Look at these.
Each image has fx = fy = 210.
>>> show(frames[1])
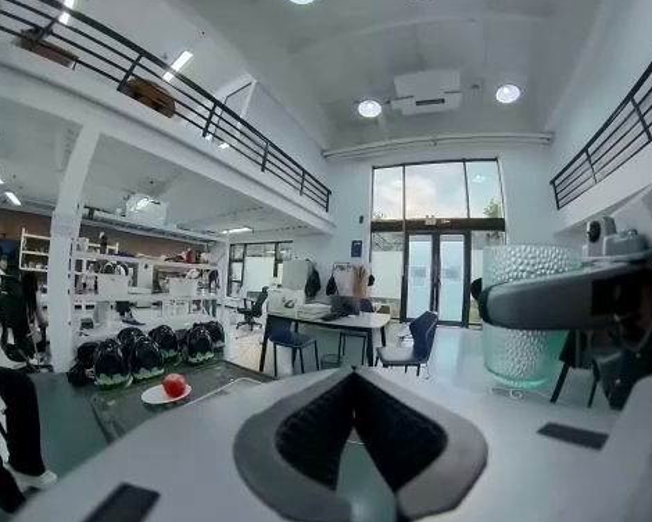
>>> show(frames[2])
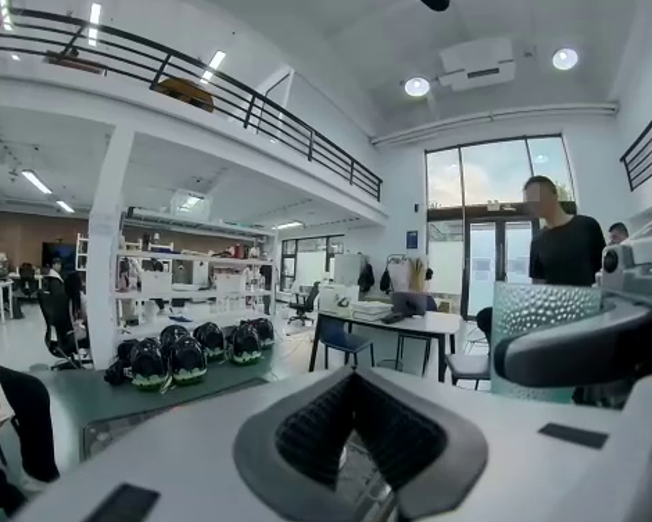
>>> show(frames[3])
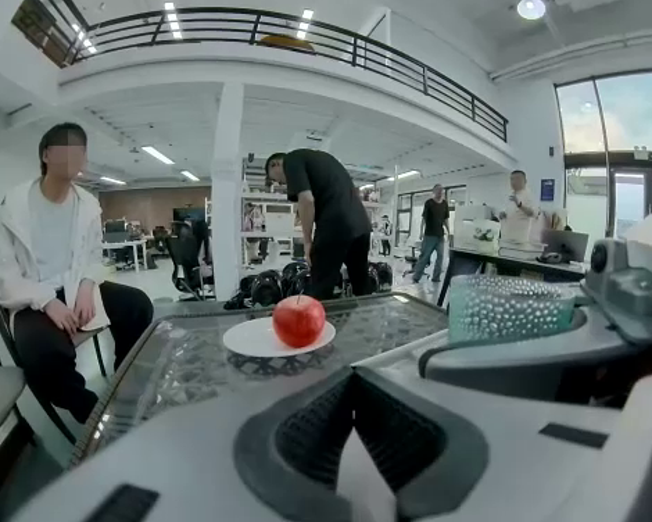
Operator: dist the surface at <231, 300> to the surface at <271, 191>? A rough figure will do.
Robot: 120 cm
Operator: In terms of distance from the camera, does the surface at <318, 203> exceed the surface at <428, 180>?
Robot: no
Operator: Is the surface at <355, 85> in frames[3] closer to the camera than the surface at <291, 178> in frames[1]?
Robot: yes
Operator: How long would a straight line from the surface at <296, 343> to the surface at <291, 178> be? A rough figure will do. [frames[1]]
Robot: 363 cm
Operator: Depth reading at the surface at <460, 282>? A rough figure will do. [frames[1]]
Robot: 442 cm
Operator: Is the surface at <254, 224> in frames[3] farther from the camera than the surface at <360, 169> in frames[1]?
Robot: no
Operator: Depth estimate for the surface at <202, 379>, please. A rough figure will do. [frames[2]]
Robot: 164 cm
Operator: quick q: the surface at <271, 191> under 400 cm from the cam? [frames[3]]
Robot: yes
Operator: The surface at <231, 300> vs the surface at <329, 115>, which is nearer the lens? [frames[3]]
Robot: the surface at <231, 300>
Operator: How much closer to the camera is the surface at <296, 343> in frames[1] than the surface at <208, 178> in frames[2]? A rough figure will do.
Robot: 139 cm
